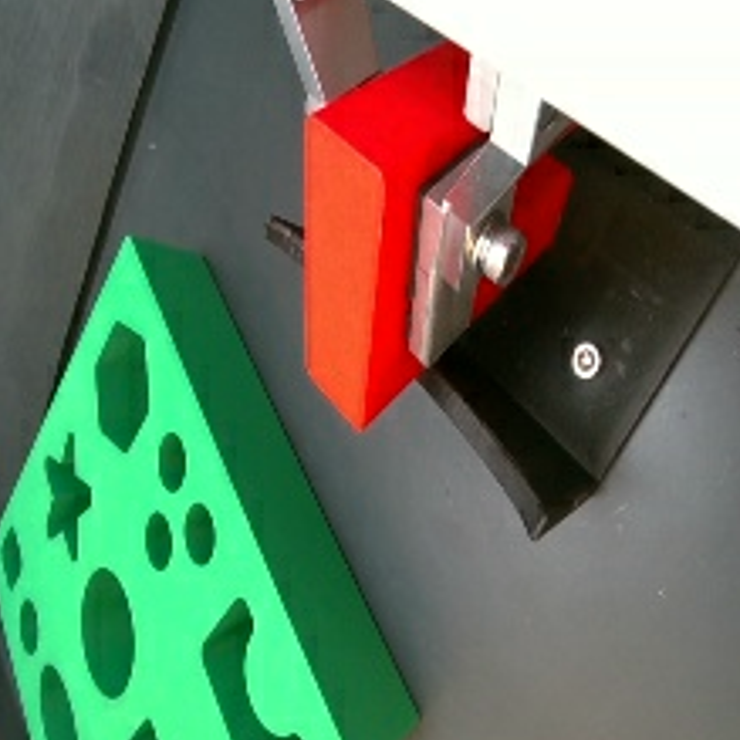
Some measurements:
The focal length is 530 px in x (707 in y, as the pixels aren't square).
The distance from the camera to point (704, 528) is 177mm.
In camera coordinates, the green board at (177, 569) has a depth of 249mm.
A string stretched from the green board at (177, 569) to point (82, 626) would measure 95mm.
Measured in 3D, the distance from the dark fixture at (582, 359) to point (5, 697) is 506mm.
